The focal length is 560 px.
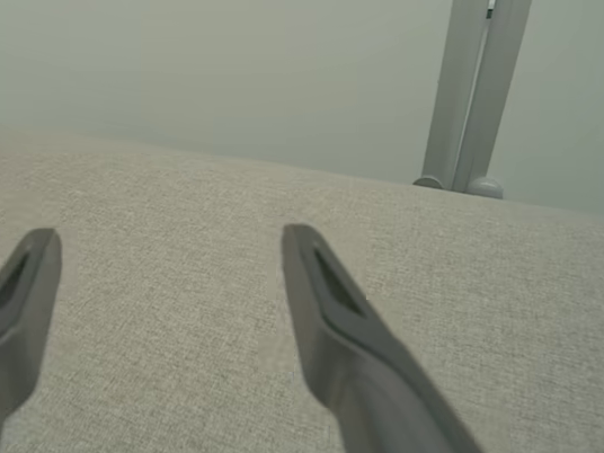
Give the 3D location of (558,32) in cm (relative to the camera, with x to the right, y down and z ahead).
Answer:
(23.5, -18.4, 58.9)

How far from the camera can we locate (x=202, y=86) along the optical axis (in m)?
0.690

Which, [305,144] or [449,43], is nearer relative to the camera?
[449,43]

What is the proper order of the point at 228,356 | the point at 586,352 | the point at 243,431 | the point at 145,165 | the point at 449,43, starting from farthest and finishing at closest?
1. the point at 449,43
2. the point at 145,165
3. the point at 586,352
4. the point at 228,356
5. the point at 243,431

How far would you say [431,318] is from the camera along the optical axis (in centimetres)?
28.6

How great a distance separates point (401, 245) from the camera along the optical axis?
33.7 centimetres

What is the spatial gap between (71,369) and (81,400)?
19 millimetres

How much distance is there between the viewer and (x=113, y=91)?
724mm

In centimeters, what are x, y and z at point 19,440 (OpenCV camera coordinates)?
(-10.7, 8.4, 19.9)

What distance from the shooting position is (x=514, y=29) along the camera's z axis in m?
0.596

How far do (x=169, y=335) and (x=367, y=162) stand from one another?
46.6 cm

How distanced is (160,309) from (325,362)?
0.629 ft

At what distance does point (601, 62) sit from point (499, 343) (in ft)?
1.382

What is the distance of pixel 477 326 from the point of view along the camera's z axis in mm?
284

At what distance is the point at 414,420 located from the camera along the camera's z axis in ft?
0.251

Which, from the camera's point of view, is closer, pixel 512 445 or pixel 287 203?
pixel 512 445

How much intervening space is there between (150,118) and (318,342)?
0.688 metres

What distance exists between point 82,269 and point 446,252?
200mm

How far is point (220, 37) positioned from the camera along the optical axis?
65.9 cm

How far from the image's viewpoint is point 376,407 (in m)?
0.079

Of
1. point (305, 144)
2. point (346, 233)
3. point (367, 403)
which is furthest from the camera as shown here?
point (305, 144)

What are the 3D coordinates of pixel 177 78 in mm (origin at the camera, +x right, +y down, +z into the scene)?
(-155, -190, 693)
